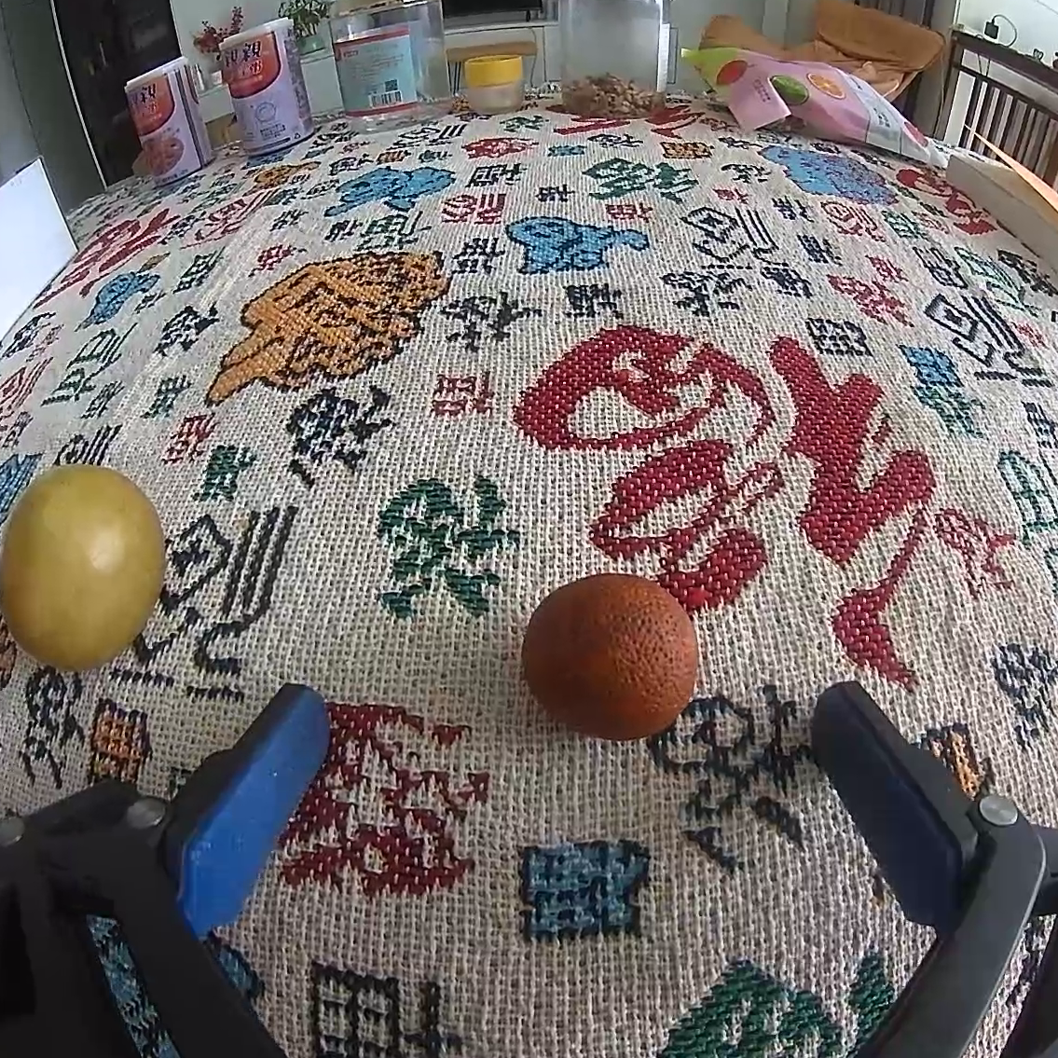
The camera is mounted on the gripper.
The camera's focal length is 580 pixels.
Sweeping your eyes across this photo in one direction, from which side, left or right, should you start so that the russet orange seen at (611, 656) is seen before the yellow fruit seen at (81, 565)? Answer: Right.
Compared with the yellow fruit seen at (81, 565), which side edge of the frame is the russet orange seen at (611, 656) closer to, left or right? Answer: Right.
